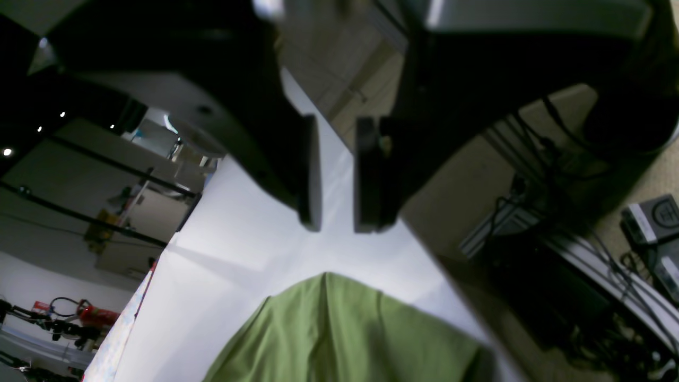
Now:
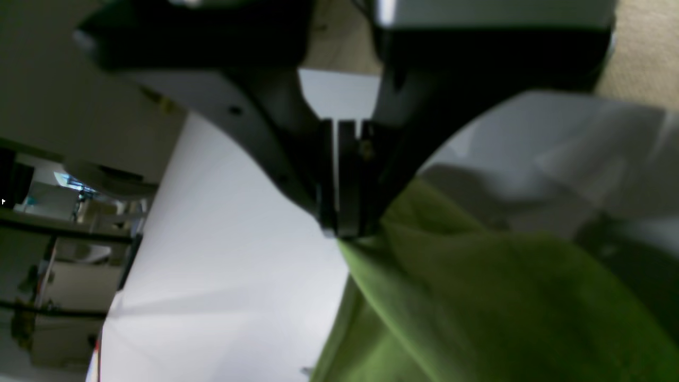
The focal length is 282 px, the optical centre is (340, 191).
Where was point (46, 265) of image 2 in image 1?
[139, 189]
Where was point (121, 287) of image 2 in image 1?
[178, 230]
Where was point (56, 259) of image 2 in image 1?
[148, 186]
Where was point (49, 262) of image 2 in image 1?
[141, 188]
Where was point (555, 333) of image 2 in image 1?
[328, 356]
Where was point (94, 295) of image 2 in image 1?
[167, 225]
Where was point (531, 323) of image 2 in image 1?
[322, 346]
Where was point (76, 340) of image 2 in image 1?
[142, 256]
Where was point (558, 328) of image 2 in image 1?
[330, 354]
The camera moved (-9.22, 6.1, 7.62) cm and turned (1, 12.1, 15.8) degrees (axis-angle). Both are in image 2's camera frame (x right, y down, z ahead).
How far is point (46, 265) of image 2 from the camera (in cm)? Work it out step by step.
Match in image 1: (139, 189)
Lens distortion: small
Without the rotation = (139, 189) rotated by (-1, -12.1, -15.8) degrees = (42, 269)
Shift in x = 42 - 46 = -4 px, too small to triangulate
Depth by eye ≈ 304.8 cm
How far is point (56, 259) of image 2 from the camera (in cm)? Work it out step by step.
Match in image 1: (148, 186)
Lens distortion: small
Without the rotation = (148, 186) rotated by (-1, -12.1, -15.8) degrees = (53, 262)
Shift in x = 53 - 56 = -3 px, too small to triangulate
Depth by eye ≈ 316.9 cm
